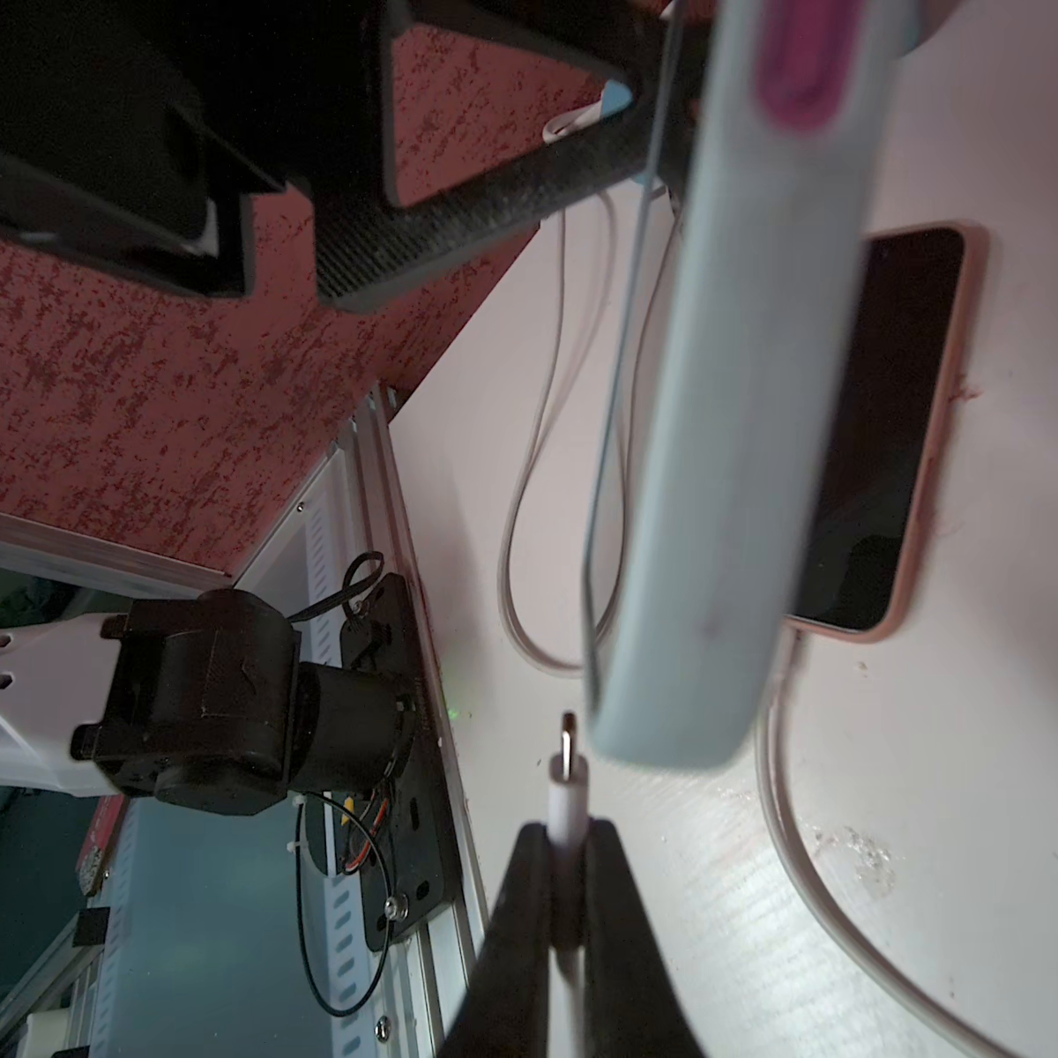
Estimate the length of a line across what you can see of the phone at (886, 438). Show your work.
Actual size ≈ 14.7 cm
Edge pixels: (843, 638), (933, 225)
Size in the image = √((933 - 843)² + (638 - 225)²) = 423 px
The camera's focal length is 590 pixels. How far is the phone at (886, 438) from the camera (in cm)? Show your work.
Depth = focal length × actual size / size in the image = 590 × 14.7 / 423 = 20.5 cm
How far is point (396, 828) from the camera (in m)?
0.325
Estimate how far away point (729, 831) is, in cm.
21.6
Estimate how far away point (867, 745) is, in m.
0.195
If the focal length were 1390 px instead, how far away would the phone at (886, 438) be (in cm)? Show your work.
Depth = focal length × actual size / size in the image = 1390 × 14.7 / 423 = 48.3 cm
